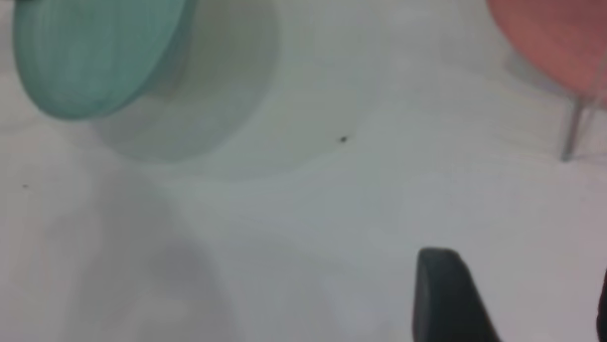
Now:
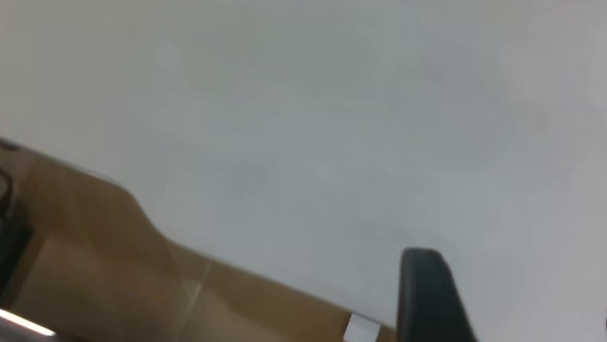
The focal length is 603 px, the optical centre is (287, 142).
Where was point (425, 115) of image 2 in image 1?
out of view
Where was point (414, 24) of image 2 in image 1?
out of view
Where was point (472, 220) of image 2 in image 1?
out of view
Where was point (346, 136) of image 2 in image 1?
out of view
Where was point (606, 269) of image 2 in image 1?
out of view
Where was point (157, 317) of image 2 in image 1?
out of view
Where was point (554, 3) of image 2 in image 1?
out of view
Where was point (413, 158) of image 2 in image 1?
out of view
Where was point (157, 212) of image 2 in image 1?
out of view
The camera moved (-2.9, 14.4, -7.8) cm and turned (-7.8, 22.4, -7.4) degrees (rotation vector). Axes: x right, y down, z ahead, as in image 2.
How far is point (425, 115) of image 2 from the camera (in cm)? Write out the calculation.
Match in image 1: out of view, so can't triangulate
Depth ≈ 45.6 cm
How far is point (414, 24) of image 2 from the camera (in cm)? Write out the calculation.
Match in image 1: out of view, so can't triangulate
Depth ≈ 47.7 cm
